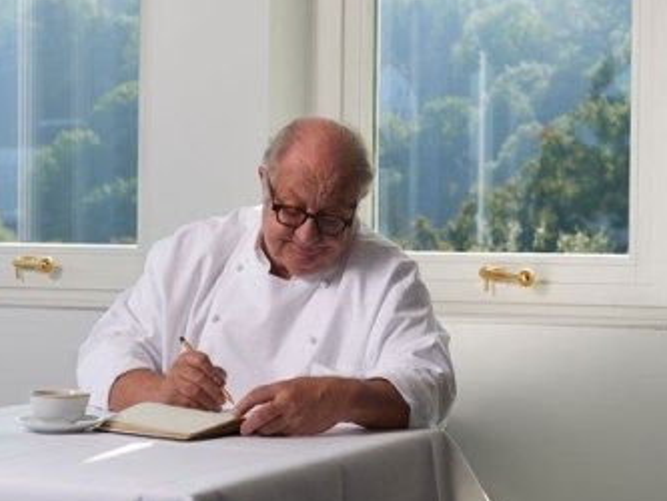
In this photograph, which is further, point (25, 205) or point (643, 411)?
point (25, 205)

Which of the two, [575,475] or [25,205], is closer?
[575,475]

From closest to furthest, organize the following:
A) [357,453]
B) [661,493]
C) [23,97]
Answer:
[357,453]
[661,493]
[23,97]

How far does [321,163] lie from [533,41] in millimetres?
967

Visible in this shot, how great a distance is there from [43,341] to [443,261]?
3.52ft

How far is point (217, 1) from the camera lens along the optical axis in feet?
12.0

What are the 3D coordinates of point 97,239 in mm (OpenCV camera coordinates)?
(-626, -30, 4013)

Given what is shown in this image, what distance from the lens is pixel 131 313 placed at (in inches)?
119

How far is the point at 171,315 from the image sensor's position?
2.97m

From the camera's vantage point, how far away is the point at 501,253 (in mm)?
3553

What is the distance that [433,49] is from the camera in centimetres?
363

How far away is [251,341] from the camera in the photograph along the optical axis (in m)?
2.89

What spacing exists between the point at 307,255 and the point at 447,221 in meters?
0.87

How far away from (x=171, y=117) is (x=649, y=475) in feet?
4.79

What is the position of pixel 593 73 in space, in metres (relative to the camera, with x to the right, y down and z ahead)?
(0.61, -0.41, 3.44)

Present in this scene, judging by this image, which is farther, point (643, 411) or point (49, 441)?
point (643, 411)

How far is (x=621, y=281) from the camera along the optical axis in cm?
339

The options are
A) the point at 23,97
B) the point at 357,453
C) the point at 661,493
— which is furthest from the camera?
the point at 23,97

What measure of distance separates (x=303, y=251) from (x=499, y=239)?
34.5 inches

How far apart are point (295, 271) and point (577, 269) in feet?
2.78

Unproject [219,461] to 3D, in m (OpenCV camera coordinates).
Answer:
(-0.16, 0.30, 2.18)

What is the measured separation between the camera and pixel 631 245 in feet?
11.1

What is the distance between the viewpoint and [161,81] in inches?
148
